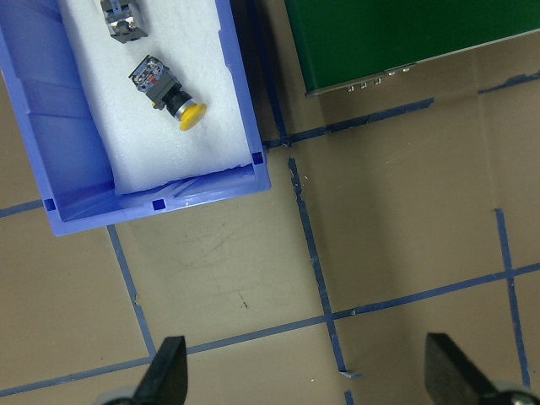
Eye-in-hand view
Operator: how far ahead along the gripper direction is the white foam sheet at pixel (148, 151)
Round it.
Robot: Approximately 30 cm.
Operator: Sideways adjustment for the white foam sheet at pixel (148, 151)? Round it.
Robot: Left by 16 cm.
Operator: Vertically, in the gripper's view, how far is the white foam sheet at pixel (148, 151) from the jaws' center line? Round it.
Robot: Up by 8 cm.
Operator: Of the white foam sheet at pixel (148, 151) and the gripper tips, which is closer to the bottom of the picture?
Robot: The gripper tips.
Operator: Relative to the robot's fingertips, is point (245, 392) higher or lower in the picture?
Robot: Lower.
